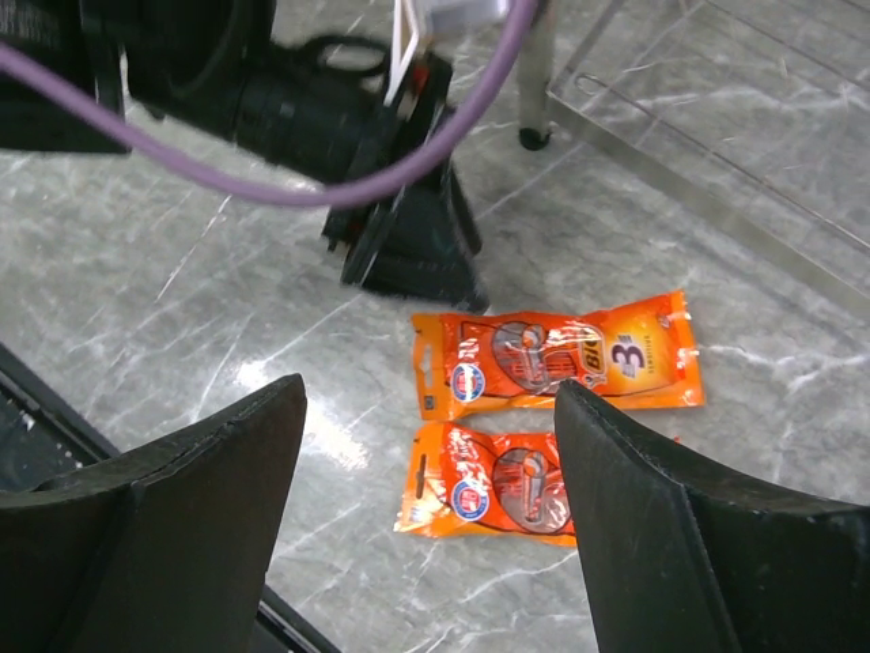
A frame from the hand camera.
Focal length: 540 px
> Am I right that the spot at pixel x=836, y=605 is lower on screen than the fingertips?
yes
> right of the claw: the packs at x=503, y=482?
yes
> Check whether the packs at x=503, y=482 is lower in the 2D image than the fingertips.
yes
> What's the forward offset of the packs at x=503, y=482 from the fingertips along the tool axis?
6 cm
